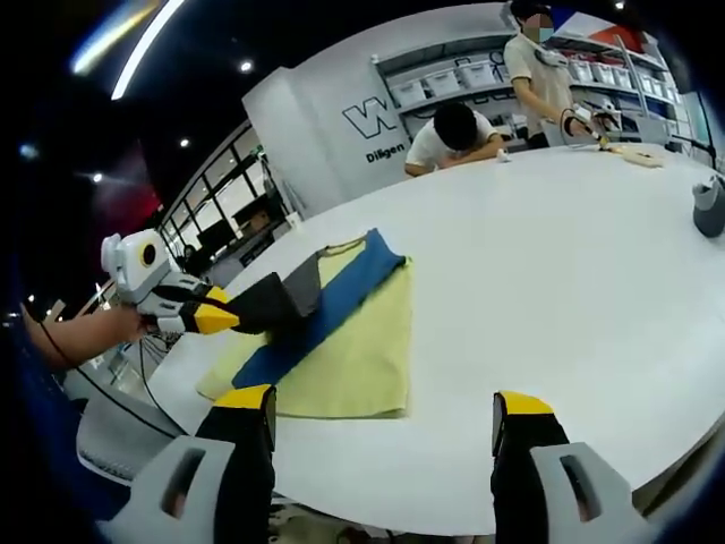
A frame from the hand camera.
Tell me if the spot at (414, 118) is farther away than the spot at (309, 196). Yes or no?
Answer: No
How far back is the spot at (377, 173) relative to the spot at (561, 219), as seen by the camera? (Unit: m)
Answer: 2.392 m
I want to know how far the spot at (462, 218) is from the camera. (Unit: m)
Answer: 0.445 m
Which of the two, the spot at (228, 346) or the spot at (402, 307), is further from the camera?
Answer: The spot at (228, 346)
